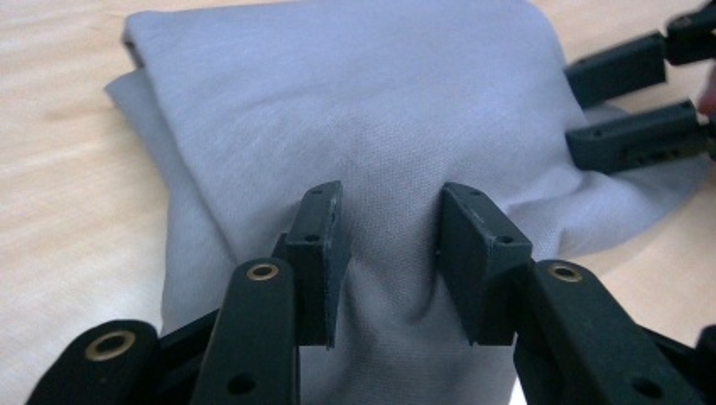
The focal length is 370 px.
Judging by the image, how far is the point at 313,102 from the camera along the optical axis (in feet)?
0.39

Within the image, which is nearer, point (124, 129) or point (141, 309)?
point (141, 309)

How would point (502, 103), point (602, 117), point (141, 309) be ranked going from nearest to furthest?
point (141, 309) < point (502, 103) < point (602, 117)

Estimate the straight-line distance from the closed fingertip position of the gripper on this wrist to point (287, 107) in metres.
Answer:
0.05

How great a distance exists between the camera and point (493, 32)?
166mm

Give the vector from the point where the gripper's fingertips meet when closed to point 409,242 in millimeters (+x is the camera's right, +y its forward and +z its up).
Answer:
(3, -16, -4)

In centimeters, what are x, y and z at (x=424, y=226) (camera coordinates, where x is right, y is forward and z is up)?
(1.8, 9.8, -0.7)

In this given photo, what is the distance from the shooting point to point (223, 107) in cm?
12.0

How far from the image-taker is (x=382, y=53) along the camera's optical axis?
0.15 metres

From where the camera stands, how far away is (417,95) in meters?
0.14

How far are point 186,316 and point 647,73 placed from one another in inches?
7.87

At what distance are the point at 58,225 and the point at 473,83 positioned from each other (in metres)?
0.16

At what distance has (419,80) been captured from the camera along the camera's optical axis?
0.443 feet

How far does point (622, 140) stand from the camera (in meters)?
0.14

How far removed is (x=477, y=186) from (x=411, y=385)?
5.7 centimetres

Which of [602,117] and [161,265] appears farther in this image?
[602,117]

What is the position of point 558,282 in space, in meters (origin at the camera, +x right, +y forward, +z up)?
(0.036, 0.065, -0.014)

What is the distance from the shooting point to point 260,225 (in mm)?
99

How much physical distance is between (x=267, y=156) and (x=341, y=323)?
51mm

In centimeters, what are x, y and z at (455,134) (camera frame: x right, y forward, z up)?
(3.1, 11.4, 2.1)

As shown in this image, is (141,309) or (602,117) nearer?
(141,309)

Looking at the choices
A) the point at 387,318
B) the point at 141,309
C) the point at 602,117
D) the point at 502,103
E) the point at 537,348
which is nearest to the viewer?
the point at 537,348

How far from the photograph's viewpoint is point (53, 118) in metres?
0.15

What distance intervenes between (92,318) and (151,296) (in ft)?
0.06

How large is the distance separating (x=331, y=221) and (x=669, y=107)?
0.13 meters

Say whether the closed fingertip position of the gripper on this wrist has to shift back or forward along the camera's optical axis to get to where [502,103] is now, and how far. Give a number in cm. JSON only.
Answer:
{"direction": "forward", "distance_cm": 2.9}

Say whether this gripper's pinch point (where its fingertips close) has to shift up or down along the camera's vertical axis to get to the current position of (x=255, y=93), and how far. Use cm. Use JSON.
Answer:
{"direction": "up", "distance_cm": 4.4}
